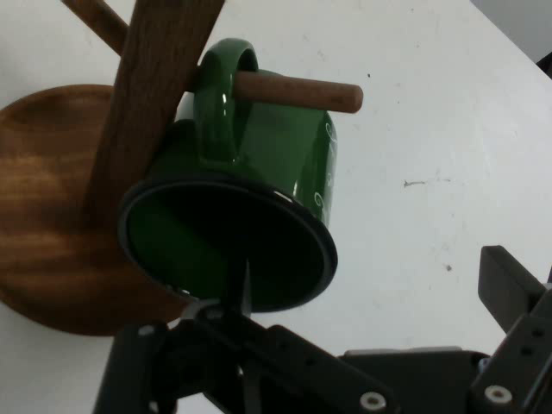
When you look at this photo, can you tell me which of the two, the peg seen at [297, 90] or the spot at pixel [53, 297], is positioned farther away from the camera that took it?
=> The spot at pixel [53, 297]
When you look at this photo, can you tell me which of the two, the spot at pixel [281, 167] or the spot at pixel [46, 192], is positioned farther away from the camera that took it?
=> The spot at pixel [46, 192]
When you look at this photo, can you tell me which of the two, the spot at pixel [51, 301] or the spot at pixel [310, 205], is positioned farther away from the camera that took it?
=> The spot at pixel [51, 301]
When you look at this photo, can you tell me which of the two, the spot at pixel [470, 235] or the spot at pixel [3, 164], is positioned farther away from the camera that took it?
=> The spot at pixel [470, 235]
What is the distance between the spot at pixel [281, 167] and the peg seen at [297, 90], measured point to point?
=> 2.9 cm
